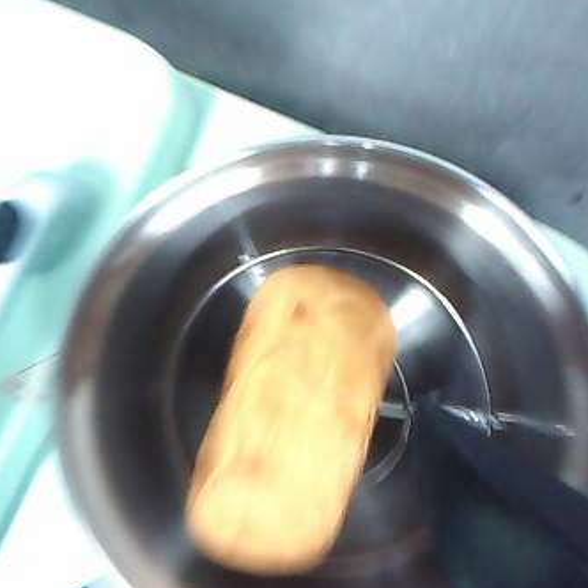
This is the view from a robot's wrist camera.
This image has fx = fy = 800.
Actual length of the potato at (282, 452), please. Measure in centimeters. I'd guess 9.2 cm.
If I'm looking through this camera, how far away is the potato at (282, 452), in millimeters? That's 224 mm.
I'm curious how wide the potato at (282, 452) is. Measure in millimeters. That'd be about 43 mm.
